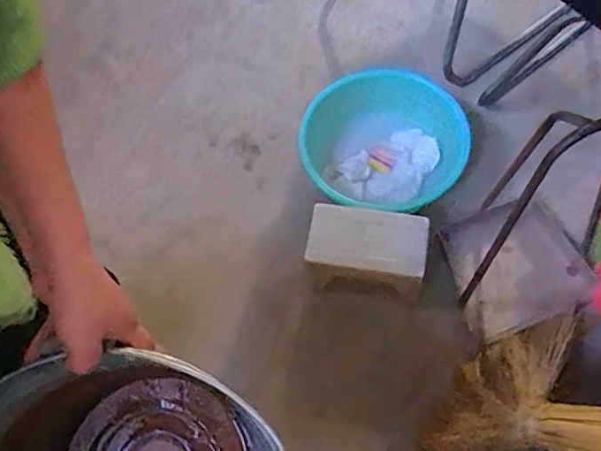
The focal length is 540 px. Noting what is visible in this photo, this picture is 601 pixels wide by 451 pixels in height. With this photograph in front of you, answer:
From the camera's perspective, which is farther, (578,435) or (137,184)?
(137,184)

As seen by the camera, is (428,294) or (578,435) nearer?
(578,435)

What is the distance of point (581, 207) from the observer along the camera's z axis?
1136 millimetres

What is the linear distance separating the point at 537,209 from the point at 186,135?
86.7 centimetres

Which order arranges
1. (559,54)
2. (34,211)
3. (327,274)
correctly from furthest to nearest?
(559,54) → (327,274) → (34,211)

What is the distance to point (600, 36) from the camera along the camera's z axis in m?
1.196

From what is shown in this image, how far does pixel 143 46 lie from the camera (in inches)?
58.41

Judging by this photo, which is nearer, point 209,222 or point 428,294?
point 428,294

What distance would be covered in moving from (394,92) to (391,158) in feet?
0.487

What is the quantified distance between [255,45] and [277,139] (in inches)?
13.18

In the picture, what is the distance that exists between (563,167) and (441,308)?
426 millimetres

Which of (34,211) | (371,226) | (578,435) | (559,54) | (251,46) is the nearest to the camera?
(34,211)

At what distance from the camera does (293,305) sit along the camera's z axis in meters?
1.169

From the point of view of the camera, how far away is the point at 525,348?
969 mm

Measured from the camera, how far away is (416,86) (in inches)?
46.69

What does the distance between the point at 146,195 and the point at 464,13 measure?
0.949 m

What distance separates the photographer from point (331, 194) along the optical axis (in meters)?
1.145

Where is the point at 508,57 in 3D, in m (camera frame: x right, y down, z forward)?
(0.555, -0.446, 1.418)

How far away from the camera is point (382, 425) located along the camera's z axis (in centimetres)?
103.7

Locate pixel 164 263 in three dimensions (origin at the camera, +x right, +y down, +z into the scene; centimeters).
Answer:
(-31.1, 8.8, 124.6)

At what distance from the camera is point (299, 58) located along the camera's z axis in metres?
1.452

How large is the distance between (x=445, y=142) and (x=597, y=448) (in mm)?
775

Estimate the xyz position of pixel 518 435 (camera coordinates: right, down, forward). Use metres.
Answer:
(0.312, 0.300, 0.761)
